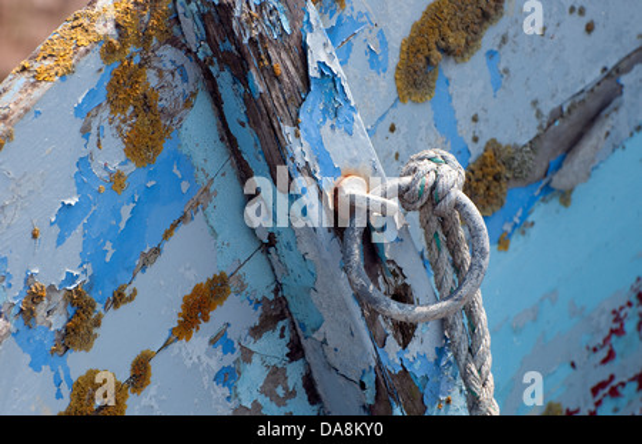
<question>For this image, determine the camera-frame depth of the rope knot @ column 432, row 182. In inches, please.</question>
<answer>28.2 in.</answer>
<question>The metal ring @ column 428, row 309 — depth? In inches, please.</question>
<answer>27.2 in.</answer>
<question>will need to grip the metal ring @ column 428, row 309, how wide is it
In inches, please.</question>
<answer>3.4 in.</answer>
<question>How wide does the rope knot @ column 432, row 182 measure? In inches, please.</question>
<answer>1.7 in.</answer>
